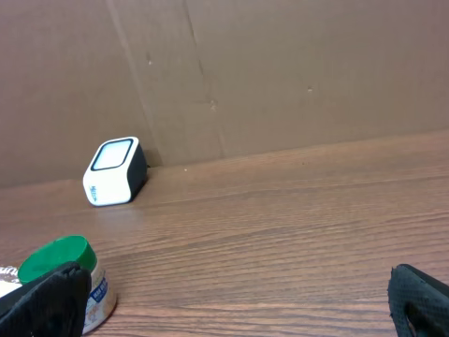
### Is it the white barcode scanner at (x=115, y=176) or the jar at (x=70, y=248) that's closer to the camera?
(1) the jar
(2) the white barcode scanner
(1)

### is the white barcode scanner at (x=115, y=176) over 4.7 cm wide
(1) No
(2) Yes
(2)

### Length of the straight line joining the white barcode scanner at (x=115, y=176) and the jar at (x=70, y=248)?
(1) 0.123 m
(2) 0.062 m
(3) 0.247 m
(3)

